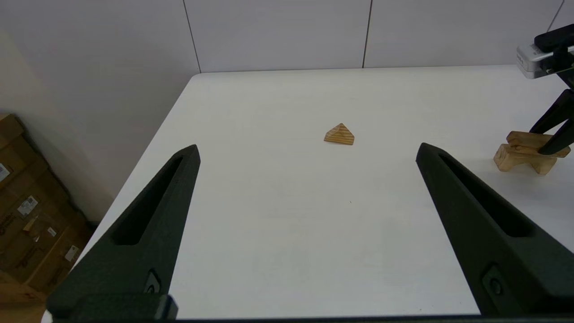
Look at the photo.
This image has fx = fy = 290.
distance from camera to the arched block located at (516, 161)?
400 mm.
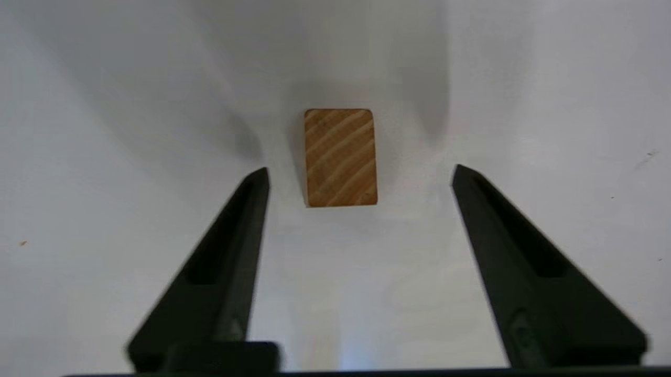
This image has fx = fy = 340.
distance from camera to the triangular block located at (341, 157)?
122 mm.
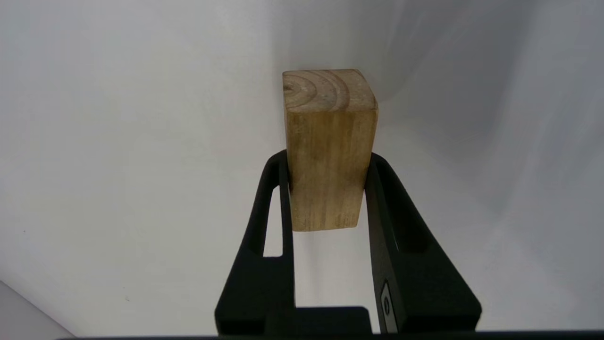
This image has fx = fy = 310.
distance from camera to the light wooden block located at (328, 142)?
100 mm.
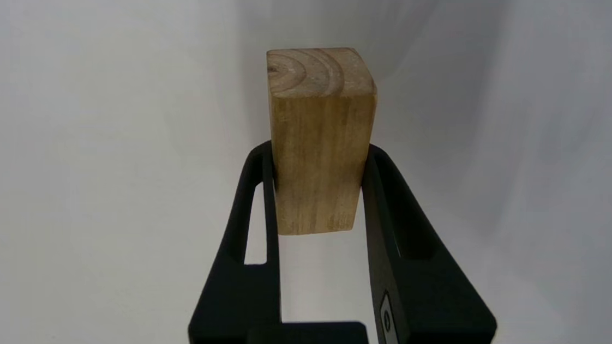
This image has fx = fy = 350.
distance from camera to the arched building block located at (319, 131)?
100 mm.
